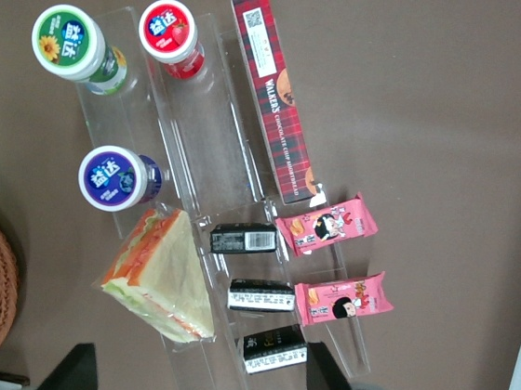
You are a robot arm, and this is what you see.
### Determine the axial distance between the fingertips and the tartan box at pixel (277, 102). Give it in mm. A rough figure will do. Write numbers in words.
two hundred seventy-one millimetres

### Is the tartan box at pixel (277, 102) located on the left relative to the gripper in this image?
no

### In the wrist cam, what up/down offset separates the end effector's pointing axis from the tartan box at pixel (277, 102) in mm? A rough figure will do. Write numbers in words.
up by one hundred fifty-seven millimetres

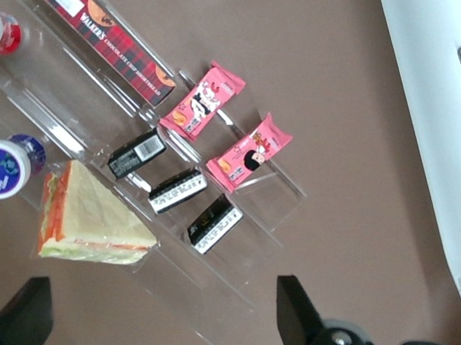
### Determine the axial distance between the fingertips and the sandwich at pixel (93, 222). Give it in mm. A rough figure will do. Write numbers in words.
two hundred twenty-six millimetres

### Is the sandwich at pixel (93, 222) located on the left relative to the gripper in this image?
yes

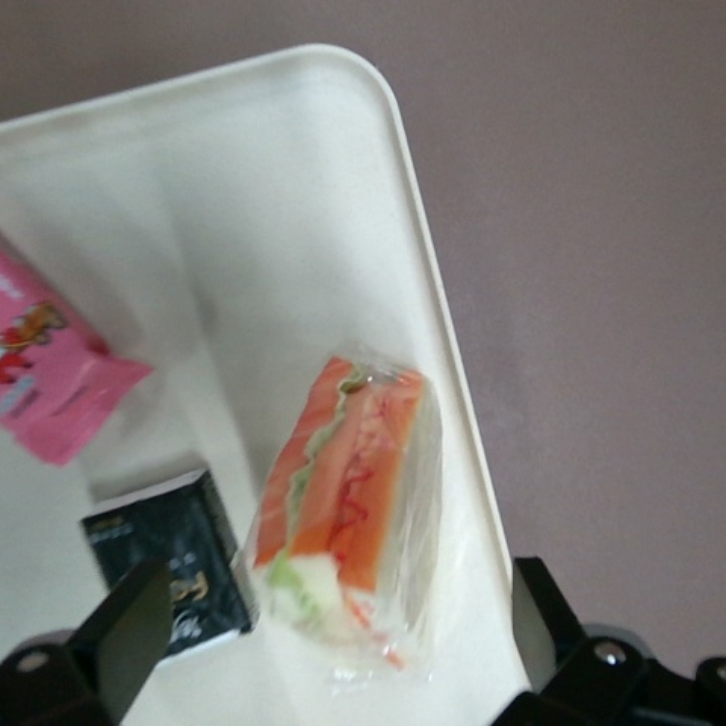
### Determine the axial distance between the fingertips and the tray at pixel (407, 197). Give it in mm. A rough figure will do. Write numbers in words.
one hundred twenty millimetres

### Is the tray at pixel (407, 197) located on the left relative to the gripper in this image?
no

